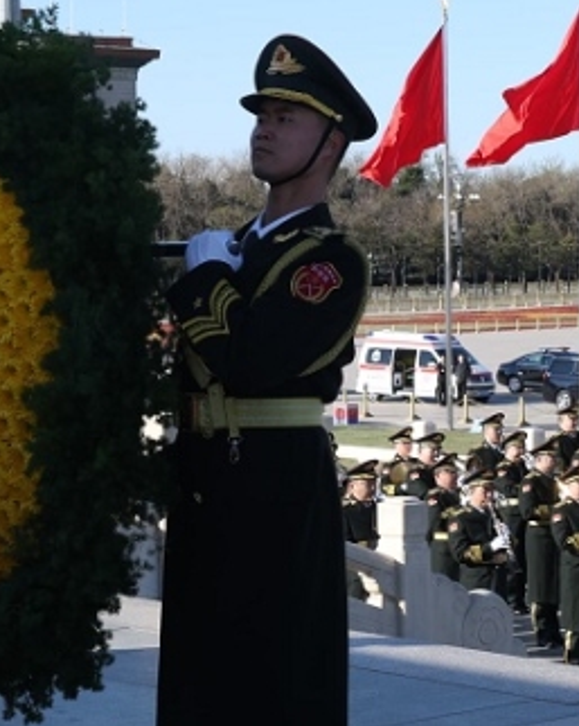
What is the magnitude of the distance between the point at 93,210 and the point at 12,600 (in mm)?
742

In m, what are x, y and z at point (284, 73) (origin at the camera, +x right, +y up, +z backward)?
(-0.01, 0.53, -4.20)

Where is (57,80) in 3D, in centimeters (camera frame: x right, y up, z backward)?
(-43, 52, -425)

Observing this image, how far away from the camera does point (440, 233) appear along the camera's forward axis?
254 ft

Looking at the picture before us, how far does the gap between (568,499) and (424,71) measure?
13.1 meters

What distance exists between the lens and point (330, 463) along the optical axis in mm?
4256

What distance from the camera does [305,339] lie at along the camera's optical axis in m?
4.03

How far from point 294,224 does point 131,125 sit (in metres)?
0.36

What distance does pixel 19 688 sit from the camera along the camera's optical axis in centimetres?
436

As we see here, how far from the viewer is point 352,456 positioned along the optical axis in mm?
32823

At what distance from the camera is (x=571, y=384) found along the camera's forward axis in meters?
45.2

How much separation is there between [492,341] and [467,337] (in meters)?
2.36

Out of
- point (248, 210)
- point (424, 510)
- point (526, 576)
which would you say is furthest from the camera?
point (248, 210)

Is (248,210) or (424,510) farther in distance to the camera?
(248,210)

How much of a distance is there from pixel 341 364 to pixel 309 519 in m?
0.30

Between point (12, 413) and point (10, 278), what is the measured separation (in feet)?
0.81

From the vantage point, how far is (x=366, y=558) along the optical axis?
52.6 feet

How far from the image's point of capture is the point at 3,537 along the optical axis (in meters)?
4.24

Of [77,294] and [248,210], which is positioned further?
[248,210]

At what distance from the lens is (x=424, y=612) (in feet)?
54.5

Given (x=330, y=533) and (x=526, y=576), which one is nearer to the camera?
(x=330, y=533)

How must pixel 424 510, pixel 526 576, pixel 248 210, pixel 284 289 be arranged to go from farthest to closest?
pixel 248 210, pixel 526 576, pixel 424 510, pixel 284 289

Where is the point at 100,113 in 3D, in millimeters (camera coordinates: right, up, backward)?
(-347, 457, -4232)
